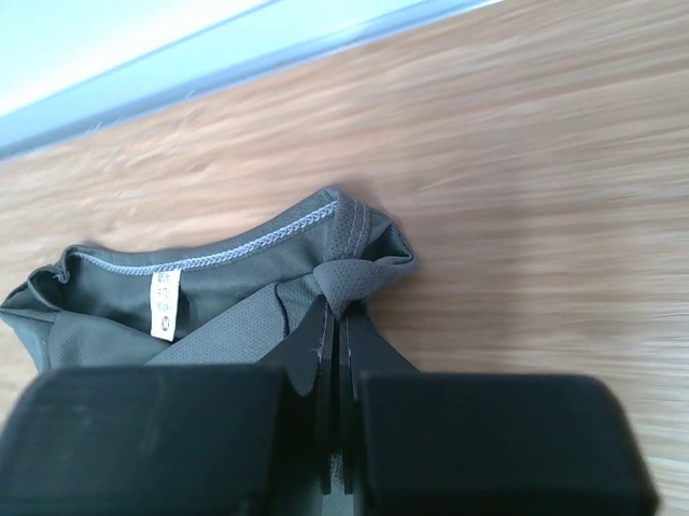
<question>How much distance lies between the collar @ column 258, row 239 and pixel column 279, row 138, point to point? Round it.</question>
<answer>Approximately 4 cm</answer>
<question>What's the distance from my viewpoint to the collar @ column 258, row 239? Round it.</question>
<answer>Approximately 16 cm</answer>
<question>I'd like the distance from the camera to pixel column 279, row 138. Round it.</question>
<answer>Approximately 16 cm</answer>
